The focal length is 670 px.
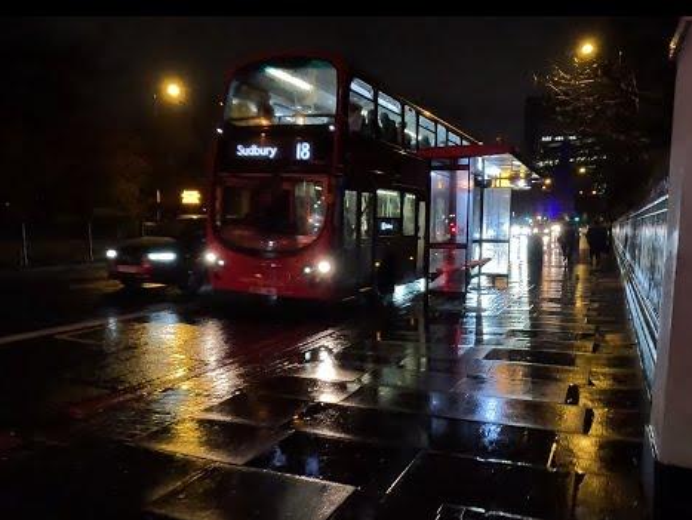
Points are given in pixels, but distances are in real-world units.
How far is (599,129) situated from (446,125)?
4.70 m

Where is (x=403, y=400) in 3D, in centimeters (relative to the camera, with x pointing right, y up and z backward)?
(59, -144, -680)

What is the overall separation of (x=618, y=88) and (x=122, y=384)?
48.4 ft

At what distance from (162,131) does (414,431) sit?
2998cm

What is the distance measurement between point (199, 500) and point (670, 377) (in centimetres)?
331

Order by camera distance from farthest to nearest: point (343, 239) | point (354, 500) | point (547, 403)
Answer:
point (343, 239), point (547, 403), point (354, 500)

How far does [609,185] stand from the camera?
31.1 m

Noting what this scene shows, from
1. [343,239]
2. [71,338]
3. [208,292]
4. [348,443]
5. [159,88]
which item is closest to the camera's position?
[348,443]

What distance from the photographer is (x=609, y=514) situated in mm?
4218

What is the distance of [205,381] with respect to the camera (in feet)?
24.6

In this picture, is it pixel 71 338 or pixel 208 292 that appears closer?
pixel 71 338

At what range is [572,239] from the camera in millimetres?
25581

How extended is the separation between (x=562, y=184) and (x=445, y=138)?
199ft

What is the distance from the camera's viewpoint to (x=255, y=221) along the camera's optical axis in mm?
11988

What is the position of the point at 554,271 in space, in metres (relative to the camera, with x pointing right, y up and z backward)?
(7.47, -0.43, -24.09)

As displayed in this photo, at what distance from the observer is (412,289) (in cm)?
1786

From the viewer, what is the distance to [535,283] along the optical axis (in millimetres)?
19420

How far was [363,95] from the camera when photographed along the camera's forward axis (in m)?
12.2

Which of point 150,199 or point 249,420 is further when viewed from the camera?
point 150,199

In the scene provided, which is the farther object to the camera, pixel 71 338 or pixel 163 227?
pixel 163 227

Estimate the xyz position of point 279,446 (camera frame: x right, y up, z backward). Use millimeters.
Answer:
(-547, -1526, -5396)

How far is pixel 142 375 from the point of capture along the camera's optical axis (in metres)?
7.70

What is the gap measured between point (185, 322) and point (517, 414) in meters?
6.79
